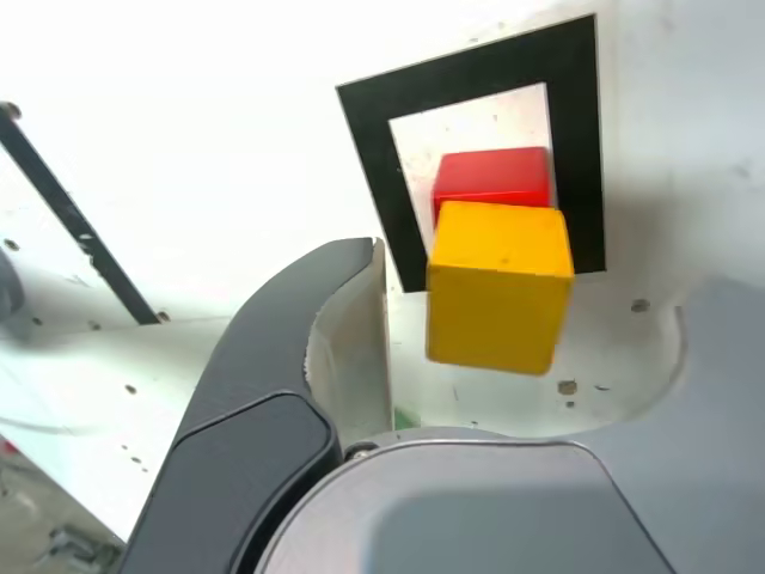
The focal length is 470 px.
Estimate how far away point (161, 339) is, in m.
0.317
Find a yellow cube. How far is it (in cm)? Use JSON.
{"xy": [500, 268], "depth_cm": 13.4}
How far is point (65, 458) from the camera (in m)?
0.478
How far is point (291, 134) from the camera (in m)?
0.206
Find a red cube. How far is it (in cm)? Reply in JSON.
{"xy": [495, 176], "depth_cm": 17.1}
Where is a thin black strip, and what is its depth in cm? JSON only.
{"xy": [54, 202], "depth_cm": 26.3}
